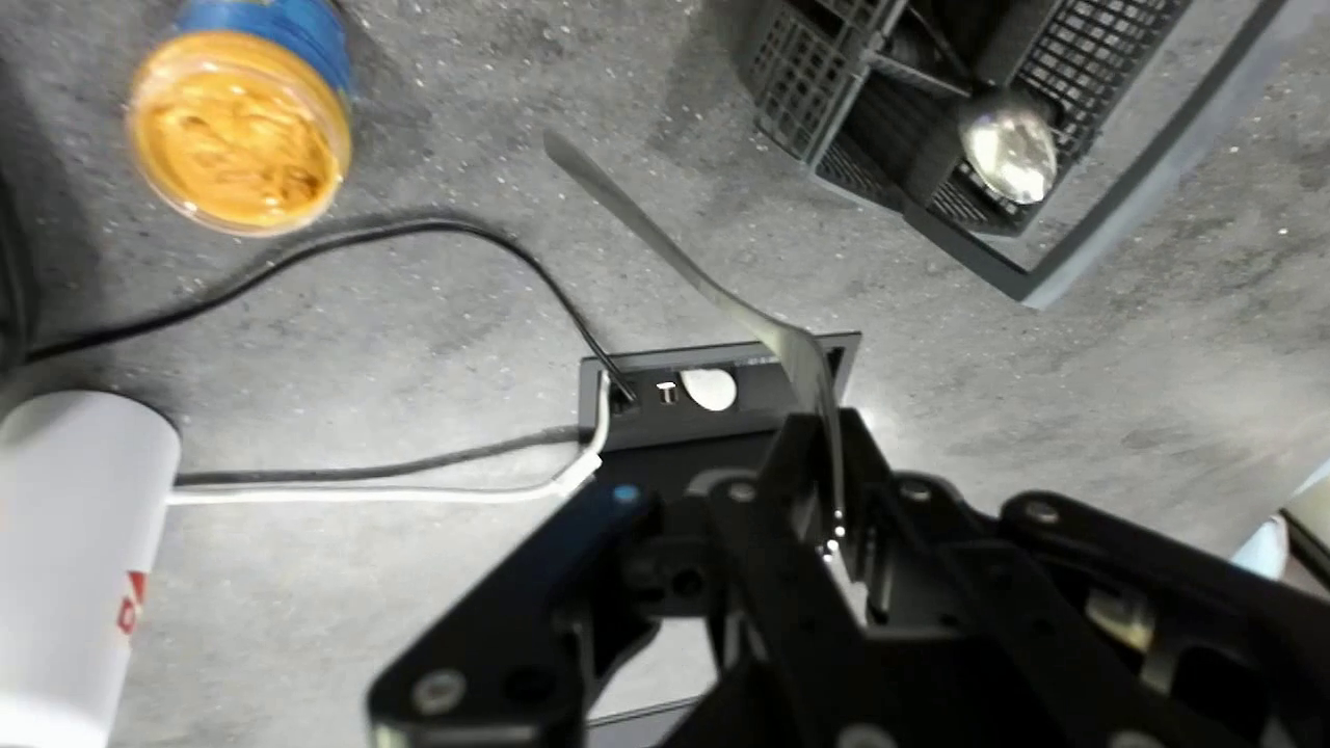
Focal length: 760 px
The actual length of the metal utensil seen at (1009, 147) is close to 6 cm.
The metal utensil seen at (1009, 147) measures 4 cm across.
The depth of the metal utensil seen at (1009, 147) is 35 cm.
